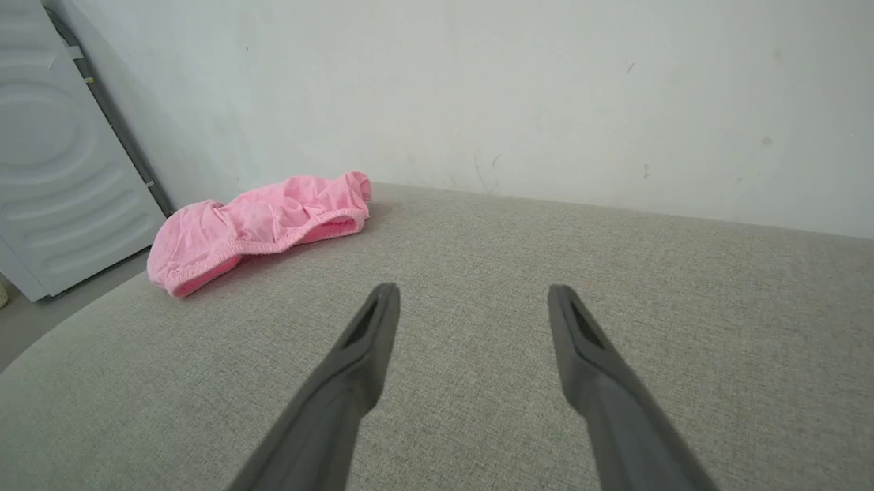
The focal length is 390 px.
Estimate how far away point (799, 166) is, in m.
0.414
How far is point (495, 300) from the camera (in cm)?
28.4
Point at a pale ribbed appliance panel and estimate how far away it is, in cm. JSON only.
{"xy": [42, 145], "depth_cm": 120.0}
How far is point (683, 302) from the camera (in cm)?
26.0
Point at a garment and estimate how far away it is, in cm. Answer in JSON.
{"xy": [247, 226], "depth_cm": 39.2}
